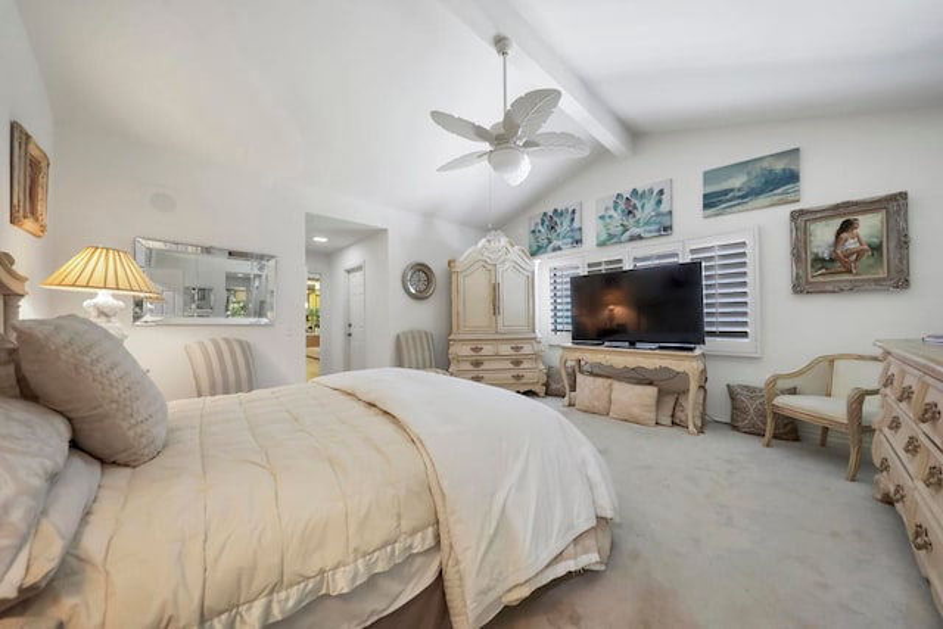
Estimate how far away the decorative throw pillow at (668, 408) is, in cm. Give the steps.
Edges: (668, 391), (662, 425)
Physical size ≈ 33.1 cm
Size in the image = √((668 − 662)² + (425 − 391)²) = 35 px
Focal length ≈ 360 px
Distance = focal length × physical size / size in the image = 360 × 33.1 / 35 = 340.5 cm
